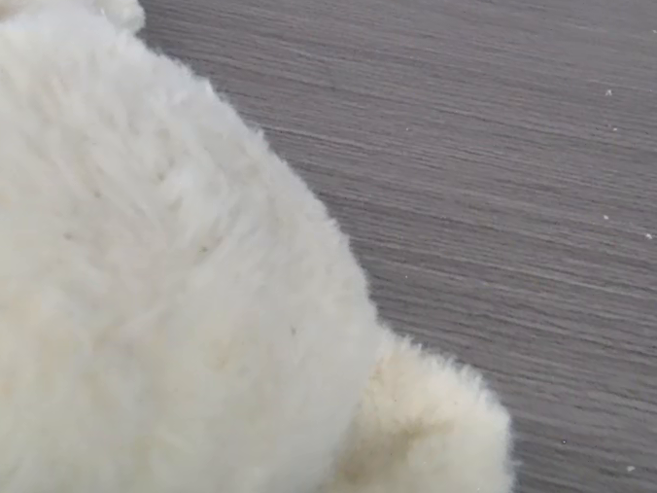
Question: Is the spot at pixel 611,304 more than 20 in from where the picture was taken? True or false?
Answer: false

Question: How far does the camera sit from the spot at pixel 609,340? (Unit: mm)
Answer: 206

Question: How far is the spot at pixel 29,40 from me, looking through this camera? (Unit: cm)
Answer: 11.2

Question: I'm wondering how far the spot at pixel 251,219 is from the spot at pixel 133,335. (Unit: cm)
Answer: 2.7

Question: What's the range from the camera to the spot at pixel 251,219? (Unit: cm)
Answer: 10.4

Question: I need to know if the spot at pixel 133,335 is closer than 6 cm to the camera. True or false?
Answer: false

